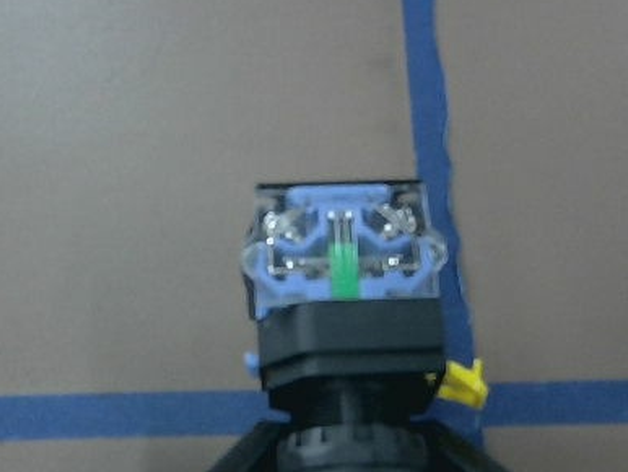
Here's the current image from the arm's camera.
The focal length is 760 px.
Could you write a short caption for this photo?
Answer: A small device with a clear blue-and-green face sits over a surface marked with blue tape.
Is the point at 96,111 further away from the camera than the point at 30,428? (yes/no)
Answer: Yes
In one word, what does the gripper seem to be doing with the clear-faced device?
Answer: Grasping
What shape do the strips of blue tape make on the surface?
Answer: The strips are long and straight-edged, and they meet roughly at right angles like a cross.
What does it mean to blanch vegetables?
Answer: Boil briefly, then chill in ice water
